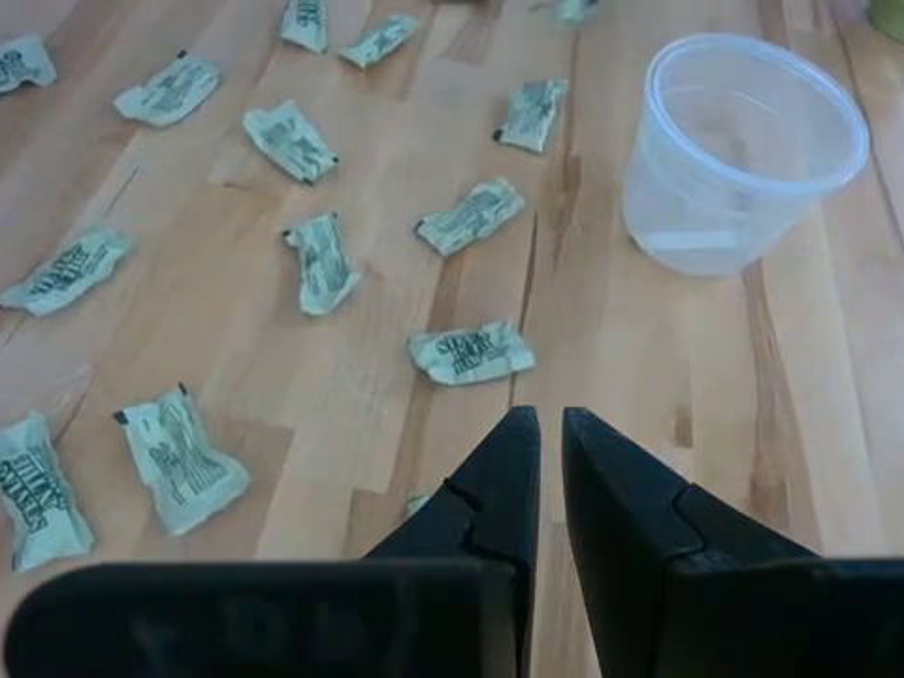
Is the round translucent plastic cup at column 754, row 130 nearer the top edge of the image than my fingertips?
Yes
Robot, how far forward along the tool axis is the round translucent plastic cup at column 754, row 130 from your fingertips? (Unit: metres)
0.253 m
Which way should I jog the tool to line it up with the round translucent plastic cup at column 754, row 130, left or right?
Right
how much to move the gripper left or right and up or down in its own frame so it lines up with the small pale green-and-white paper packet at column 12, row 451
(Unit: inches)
Left 7.6 in, down 2.5 in
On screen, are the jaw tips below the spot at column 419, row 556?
No
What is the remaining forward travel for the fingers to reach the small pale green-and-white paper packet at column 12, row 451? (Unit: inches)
3.9 in
